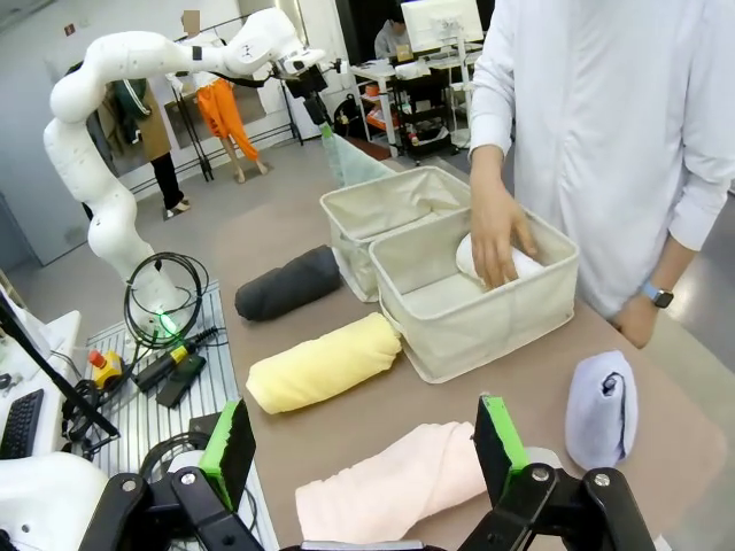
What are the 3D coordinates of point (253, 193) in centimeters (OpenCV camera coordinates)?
(-97.0, -76.6, 338.2)

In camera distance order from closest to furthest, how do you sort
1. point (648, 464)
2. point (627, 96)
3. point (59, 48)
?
point (648, 464) → point (627, 96) → point (59, 48)

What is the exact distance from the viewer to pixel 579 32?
18.67 inches

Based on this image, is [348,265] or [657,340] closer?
[348,265]

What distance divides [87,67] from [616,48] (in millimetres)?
960

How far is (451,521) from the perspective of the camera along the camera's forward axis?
44.2 cm

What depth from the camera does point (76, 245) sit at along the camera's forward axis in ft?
11.32

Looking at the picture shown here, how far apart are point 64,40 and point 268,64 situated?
12.323ft

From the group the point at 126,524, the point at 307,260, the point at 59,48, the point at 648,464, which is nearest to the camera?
the point at 126,524

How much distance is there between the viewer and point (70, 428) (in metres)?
0.83

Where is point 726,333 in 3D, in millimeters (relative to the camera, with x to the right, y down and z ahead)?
(1692, 234, 1435)

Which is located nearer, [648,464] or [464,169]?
[648,464]

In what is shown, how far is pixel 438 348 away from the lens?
0.55 metres

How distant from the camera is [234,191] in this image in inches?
137.84

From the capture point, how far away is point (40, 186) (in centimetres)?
300.0

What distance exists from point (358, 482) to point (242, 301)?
0.43m

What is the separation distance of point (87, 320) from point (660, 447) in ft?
9.91

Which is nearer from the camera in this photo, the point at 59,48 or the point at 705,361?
the point at 705,361

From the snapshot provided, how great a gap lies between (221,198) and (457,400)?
3.33 m

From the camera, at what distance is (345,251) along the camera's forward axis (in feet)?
2.59

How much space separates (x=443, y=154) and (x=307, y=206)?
98.28 inches

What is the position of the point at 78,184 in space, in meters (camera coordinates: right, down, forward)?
(-0.644, -0.222, 0.753)

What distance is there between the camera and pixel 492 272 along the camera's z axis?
1.986ft
